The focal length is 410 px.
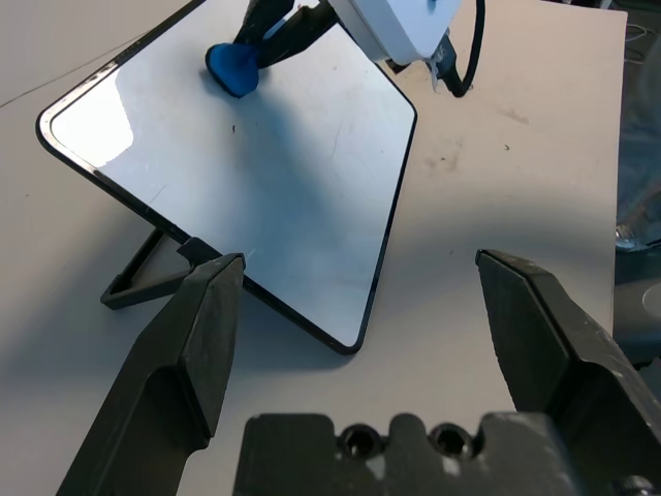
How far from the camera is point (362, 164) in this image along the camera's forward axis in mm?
321

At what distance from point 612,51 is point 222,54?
1.751 feet

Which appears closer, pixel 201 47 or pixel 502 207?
pixel 201 47

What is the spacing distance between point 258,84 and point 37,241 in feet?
0.628

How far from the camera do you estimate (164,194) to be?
0.200 metres

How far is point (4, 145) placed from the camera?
1.161 feet

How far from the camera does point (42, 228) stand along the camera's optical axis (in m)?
0.294

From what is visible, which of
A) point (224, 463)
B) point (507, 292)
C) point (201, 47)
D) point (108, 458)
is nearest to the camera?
point (108, 458)

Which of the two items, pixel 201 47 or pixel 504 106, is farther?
pixel 504 106

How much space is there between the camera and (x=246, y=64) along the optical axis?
26.0cm

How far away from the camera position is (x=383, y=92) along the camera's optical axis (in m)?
0.385

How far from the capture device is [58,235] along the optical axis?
291mm

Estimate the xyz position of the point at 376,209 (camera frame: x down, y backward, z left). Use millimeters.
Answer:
(-31, -312, -35)

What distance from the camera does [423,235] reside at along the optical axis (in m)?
0.314

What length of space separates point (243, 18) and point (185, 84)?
90 millimetres

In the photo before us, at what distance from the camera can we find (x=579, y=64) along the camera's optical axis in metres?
0.501

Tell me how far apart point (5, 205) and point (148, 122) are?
18.6 cm

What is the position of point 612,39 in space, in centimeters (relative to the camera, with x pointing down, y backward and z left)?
(-28.5, -55.1, -38.3)

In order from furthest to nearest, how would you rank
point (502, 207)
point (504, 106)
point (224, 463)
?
point (504, 106), point (502, 207), point (224, 463)

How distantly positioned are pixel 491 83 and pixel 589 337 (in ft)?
1.513

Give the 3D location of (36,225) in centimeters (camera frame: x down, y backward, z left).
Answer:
(-1.7, -29.6, 21.6)

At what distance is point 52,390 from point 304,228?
16.6 cm

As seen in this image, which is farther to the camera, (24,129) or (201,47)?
(24,129)
